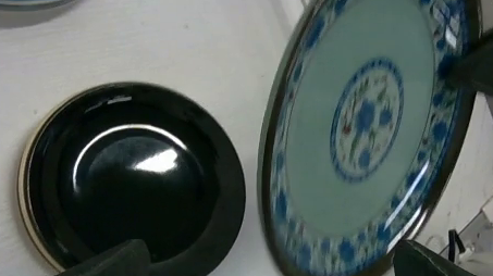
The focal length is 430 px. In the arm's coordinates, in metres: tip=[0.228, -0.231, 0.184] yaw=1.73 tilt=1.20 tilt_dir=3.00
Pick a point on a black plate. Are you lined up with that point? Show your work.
Black plate: pixel (127, 161)
Going straight down, the gripper lands at: (267, 249)
Error right in the picture ≈ -0.005 m
Error up in the picture ≈ 0.076 m
Picture right, in the arm's axes = (cos(yaw), sin(yaw)) = (cos(1.73), sin(1.73)) = (-0.159, 0.987)
Picture up, in the arm's axes = (-sin(yaw), cos(yaw)) = (-0.987, -0.159)
Move = error right · picture right + error up · picture up = -0.005 · (-0.159, 0.987) + 0.076 · (-0.987, -0.159) = (-0.074, -0.017) m
Goal = tip + move = (0.228, -0.231) + (-0.074, -0.017) = (0.154, -0.248) m
Length of the move = √((-0.074)² + (-0.017)²) = 0.076 m
Lined up (within 0.02 m)? 0.076 ≥ 0.02, so no
